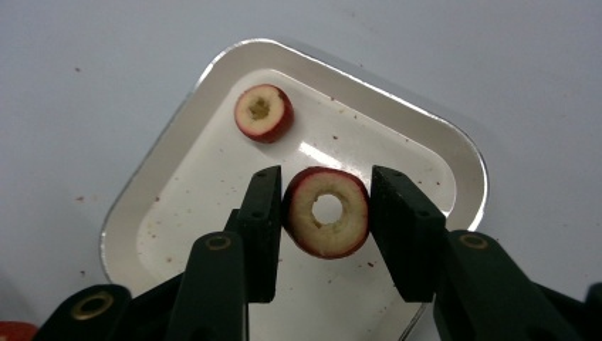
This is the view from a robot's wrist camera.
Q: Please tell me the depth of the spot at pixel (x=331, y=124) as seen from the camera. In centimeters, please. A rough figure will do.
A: 16
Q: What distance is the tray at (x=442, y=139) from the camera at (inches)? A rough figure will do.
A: 5
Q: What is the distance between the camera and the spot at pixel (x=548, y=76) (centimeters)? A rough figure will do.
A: 14
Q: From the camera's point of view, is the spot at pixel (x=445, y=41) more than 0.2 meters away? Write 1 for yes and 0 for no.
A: 0
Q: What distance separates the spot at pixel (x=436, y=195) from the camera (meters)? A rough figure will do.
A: 0.14
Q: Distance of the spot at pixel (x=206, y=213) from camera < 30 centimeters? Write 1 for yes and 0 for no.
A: 1
